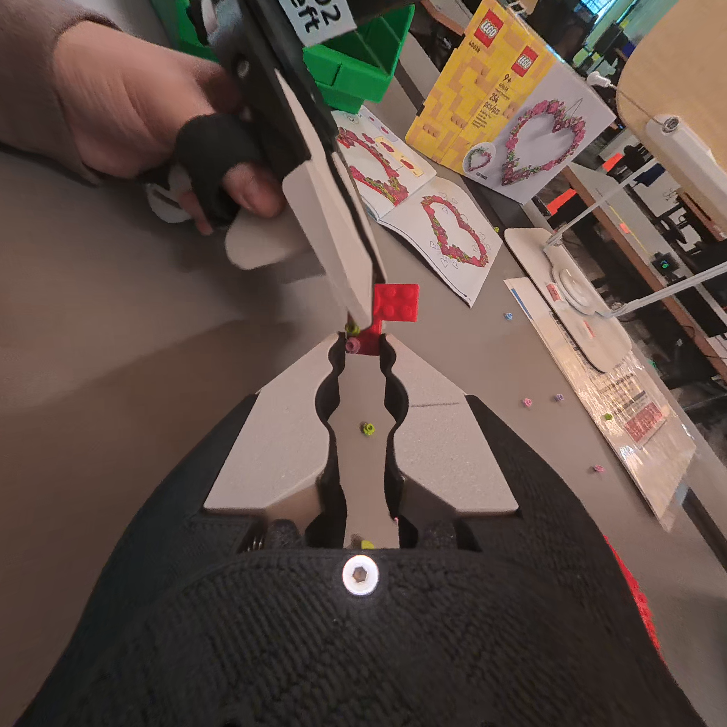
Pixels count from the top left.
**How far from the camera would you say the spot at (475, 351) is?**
0.276 metres

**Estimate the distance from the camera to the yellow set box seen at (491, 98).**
0.351 metres

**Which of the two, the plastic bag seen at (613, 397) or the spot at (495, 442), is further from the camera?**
the plastic bag seen at (613, 397)

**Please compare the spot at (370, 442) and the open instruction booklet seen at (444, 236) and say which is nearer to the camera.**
the spot at (370, 442)

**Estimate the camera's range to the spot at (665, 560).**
0.274 metres

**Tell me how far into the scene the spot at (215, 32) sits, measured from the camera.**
0.106 metres

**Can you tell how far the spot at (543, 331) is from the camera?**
0.350 metres

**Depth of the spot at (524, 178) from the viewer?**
0.457 metres

